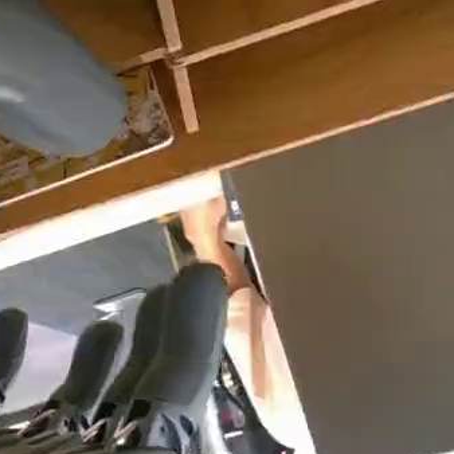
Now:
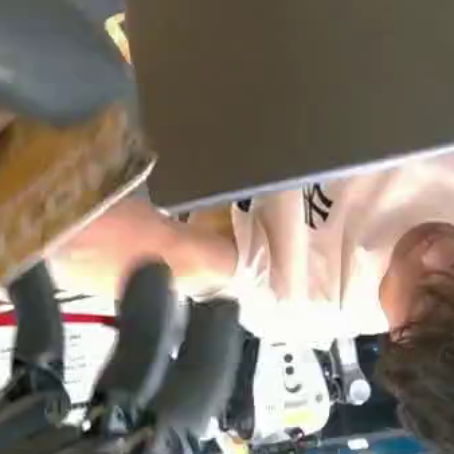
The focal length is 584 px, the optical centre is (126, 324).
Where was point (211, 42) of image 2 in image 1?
[346, 333]
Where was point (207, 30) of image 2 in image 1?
[341, 324]
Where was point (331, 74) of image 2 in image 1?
[441, 360]
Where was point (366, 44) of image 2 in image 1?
out of view
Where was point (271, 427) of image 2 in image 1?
out of view
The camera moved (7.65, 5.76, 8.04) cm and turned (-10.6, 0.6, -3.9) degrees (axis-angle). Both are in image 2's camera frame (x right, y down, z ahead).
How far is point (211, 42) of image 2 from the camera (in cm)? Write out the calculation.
Match in image 1: (346, 333)
Lens distortion: small
With the camera's turn undone = (346, 333) rotated by (10.6, -0.6, 3.9) degrees = (344, 239)
Parallax in y = 239 - 42 = 197 px
Pixels from centre = 239 - 324 = -85 px
Depth = (focal length · move down - pixels from centre · move ahead) / parallax = (584 · 5.76 - (-85) · 8.04) / 197 = (3363.84 - (-683.4)) / 197 = 4047.24 / 197 = 20.5 cm
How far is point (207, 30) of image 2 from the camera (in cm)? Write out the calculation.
Match in image 1: (341, 324)
Lens distortion: small
With the camera's turn undone = (341, 324) rotated by (10.6, -0.6, 3.9) degrees = (340, 230)
Parallax in y = 230 - 30 = 200 px
Pixels from centre = 230 - 324 = -94 px
Depth = (focal length · move down - pixels from centre · move ahead) / parallax = (584 · 5.76 - (-94) · 8.04) / 200 = (3363.84 - (-755.76)) / 200 = 4119.6 / 200 = 20.6 cm
